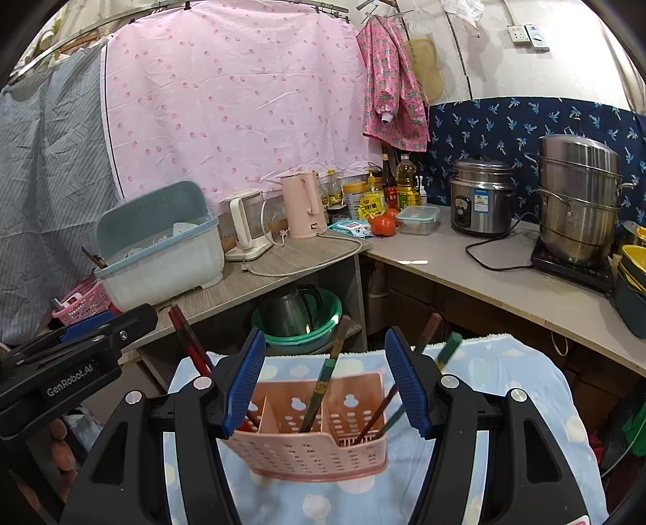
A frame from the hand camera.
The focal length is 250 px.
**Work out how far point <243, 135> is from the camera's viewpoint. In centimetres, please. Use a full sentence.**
From the look of it, point <243, 135> is 80.3 cm from the camera.

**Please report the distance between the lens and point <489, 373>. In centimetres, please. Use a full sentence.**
Measured from the camera, point <489, 373> is 30.4 cm away.

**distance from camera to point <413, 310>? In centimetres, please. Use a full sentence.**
The image puts point <413, 310> at a depth of 87.8 cm.

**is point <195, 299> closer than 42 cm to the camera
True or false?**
False.

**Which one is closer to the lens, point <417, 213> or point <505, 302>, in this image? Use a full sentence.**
Comparing how far point <417, 213> and point <505, 302> are from the camera, the nearer is point <505, 302>.

